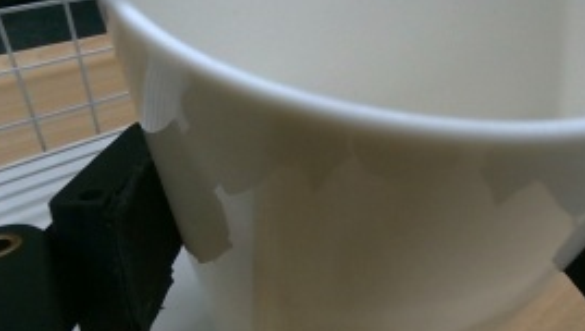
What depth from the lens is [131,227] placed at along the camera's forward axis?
0.076 m

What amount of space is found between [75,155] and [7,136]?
0.204 feet

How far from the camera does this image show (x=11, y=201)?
211 mm

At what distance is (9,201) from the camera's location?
0.211 m

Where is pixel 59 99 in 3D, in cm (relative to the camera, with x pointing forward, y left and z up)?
(29.7, 14.1, 4.1)

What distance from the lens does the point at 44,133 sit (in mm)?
270

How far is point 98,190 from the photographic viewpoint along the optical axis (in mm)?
76

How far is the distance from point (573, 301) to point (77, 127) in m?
0.270

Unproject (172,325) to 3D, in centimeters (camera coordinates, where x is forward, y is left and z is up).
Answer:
(17.2, 4.2, -5.7)

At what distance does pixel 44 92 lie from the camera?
30.2 centimetres

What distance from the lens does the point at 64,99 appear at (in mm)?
297

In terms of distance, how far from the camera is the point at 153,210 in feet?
0.270

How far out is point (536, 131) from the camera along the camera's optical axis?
4.0 cm

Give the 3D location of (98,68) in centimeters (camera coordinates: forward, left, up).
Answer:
(32.6, 13.0, 6.5)

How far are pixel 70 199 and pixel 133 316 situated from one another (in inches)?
0.85
